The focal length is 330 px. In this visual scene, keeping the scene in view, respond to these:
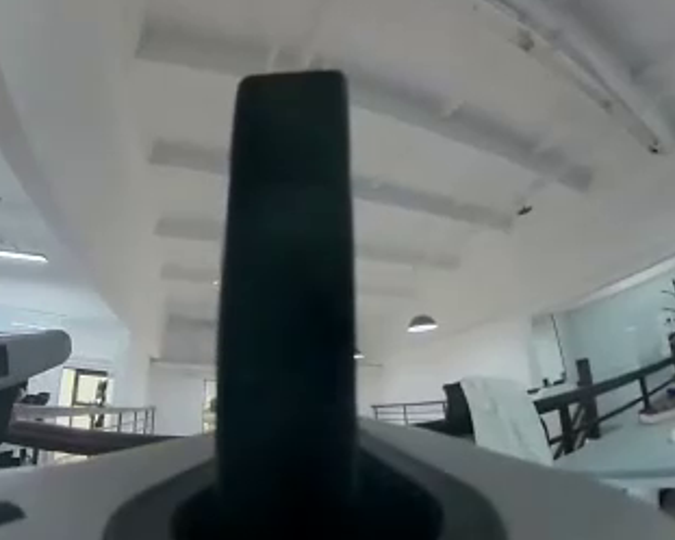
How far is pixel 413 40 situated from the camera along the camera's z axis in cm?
229.2

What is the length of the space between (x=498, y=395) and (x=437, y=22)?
259.2 cm

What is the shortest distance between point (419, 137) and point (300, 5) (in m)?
1.99

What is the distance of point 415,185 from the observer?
172.20 inches

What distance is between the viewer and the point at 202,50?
220.1cm

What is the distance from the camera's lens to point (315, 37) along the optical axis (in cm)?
224.4

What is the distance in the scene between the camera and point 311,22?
2.12 m

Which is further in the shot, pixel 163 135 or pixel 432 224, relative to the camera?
pixel 432 224

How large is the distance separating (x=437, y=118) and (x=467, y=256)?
149.18 inches

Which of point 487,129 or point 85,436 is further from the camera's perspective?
point 487,129

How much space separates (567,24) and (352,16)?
5.528 ft

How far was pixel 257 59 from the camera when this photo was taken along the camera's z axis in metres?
2.37

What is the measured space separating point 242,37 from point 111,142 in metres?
1.35

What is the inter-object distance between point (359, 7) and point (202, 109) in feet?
5.78

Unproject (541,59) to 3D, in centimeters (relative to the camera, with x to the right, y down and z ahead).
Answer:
(172.5, -172.0, 220.9)

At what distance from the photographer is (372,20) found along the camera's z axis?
212.2cm

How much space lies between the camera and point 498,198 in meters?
4.77

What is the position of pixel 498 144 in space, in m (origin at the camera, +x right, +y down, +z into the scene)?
(1.850, -1.418, 3.425)

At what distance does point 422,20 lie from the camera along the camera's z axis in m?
2.12

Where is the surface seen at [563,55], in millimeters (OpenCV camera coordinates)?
(1859, -1706, 2083)

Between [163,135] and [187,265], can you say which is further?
[187,265]

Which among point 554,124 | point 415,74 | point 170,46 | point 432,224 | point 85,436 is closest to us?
point 85,436

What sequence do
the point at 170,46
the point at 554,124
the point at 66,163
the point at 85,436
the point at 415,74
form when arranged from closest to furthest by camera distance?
the point at 85,436 → the point at 66,163 → the point at 170,46 → the point at 415,74 → the point at 554,124
